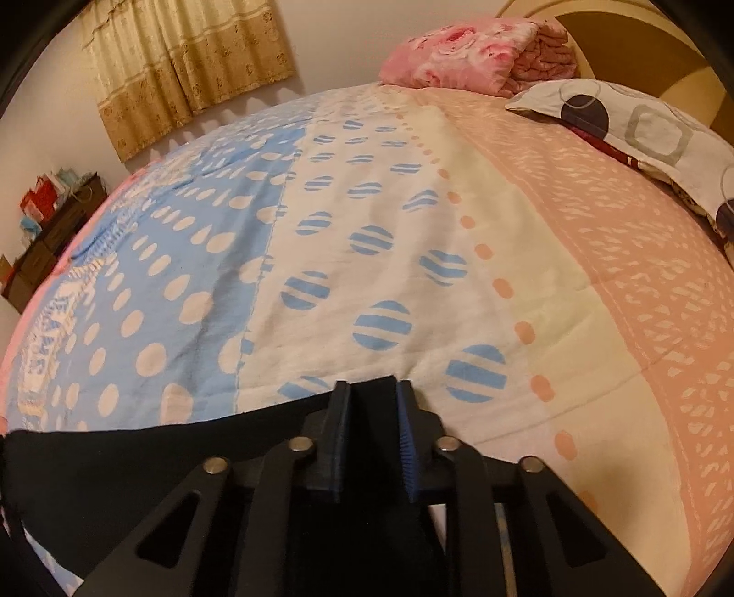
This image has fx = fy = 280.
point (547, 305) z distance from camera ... 140 millimetres
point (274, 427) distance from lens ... 121 millimetres
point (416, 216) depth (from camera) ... 202 millimetres
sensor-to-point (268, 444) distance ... 117 millimetres
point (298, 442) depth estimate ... 79 millimetres
